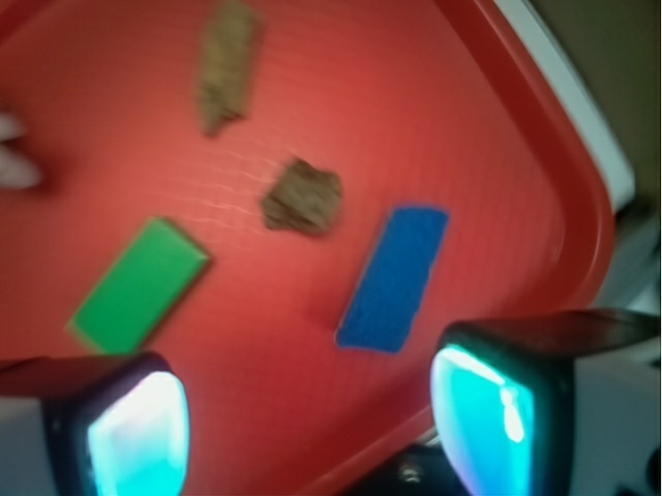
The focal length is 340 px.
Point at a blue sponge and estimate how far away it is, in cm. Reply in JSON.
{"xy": [385, 305], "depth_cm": 15.2}
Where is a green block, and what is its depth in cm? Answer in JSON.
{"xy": [150, 276], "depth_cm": 15.2}
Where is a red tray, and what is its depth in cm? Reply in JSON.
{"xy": [417, 98], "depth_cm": 16.7}
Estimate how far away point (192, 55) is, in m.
0.16
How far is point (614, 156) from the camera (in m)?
0.18
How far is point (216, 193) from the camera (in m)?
0.16
